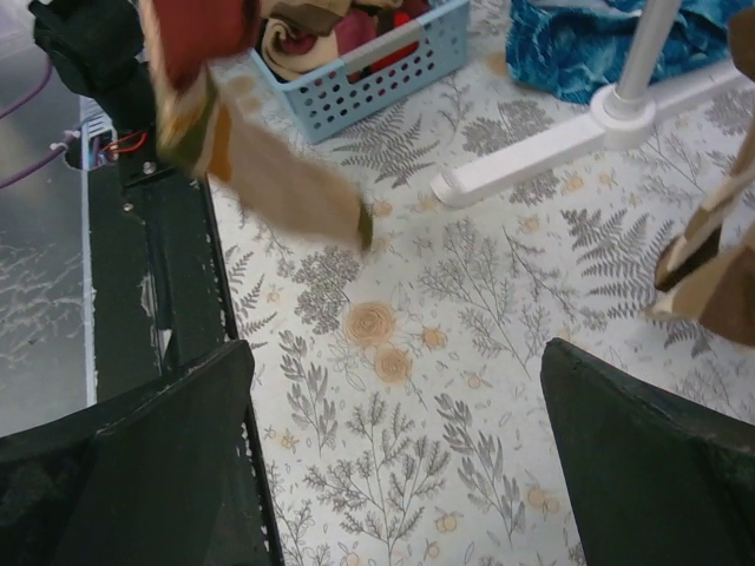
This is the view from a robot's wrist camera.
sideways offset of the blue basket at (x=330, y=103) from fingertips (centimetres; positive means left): 6.3
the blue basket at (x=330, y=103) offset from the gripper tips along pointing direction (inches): 14.7
